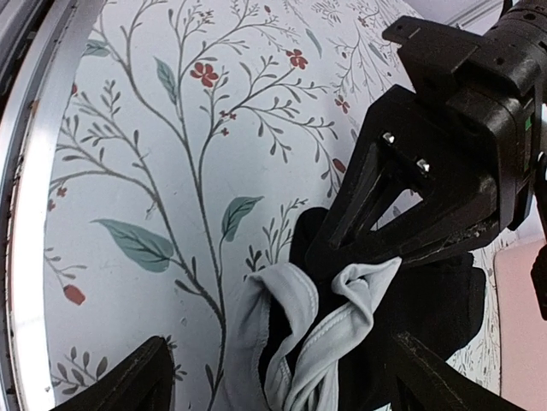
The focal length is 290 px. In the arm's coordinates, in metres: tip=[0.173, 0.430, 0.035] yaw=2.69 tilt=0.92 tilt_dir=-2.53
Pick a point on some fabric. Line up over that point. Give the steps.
Fabric: at (306, 389)
Where the gripper would land: (272, 350)
Offset right in the image ≈ 0.011 m
Offset up in the image ≈ -0.016 m
Image right, in the arm's axes = (cos(yaw), sin(yaw)) = (cos(2.69), sin(2.69)) = (-0.900, 0.436)
Image up, in the arm's axes = (-sin(yaw), cos(yaw)) = (-0.436, -0.900)
Move = offset right * image right + offset up * image up = 0.011 * (-0.900, 0.436) + (-0.016) * (-0.436, -0.900) = (-0.003, 0.019) m
Goal = tip + move = (0.173, 0.430) + (-0.003, 0.019) = (0.170, 0.449) m
Distance to move = sqrt((-0.003)^2 + 0.019^2) = 0.019 m
Lined up already (within 0.02 m)? 0.019 < 0.02, so yes
